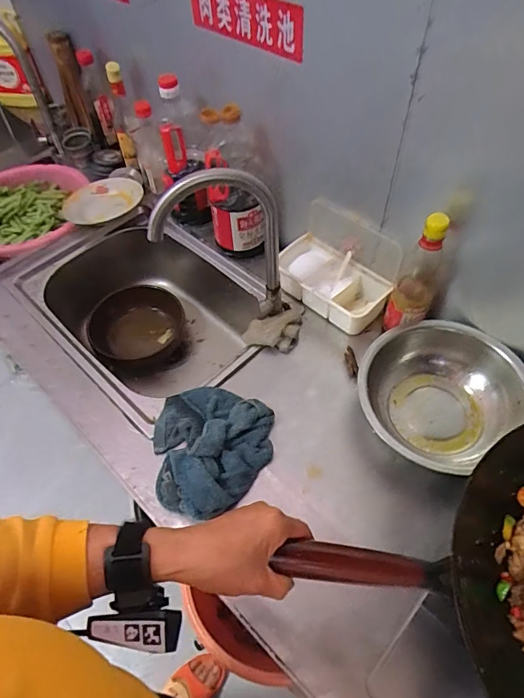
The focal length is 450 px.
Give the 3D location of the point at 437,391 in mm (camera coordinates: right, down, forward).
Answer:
(303, 74, 778)

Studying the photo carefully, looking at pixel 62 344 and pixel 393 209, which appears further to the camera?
pixel 62 344

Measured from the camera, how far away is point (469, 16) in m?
0.513

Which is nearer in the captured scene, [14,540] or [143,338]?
[14,540]

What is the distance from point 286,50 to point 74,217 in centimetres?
61.0

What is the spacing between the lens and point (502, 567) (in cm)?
52.2

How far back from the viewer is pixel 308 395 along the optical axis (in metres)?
0.786

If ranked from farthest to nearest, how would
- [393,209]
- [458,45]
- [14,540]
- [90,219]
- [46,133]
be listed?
[46,133] > [90,219] > [393,209] > [458,45] > [14,540]

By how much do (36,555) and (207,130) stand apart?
0.774 m

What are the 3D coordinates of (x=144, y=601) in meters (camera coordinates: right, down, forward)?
(-0.097, 0.208, 0.369)

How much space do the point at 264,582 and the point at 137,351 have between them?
0.782 meters

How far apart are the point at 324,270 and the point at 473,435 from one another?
1.331 feet

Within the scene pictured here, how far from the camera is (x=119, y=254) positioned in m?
1.126

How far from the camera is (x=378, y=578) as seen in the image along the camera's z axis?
42.4cm

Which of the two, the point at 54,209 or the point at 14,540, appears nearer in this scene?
the point at 14,540

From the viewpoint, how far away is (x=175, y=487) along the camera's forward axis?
677mm

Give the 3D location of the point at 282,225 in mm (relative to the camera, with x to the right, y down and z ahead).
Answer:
(43, -262, 952)

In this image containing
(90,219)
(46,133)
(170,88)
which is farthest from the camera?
(46,133)

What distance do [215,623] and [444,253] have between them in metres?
0.791

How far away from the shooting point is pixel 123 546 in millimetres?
368

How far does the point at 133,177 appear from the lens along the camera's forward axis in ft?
3.752

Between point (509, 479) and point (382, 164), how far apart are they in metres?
0.485

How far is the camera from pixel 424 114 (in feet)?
2.004
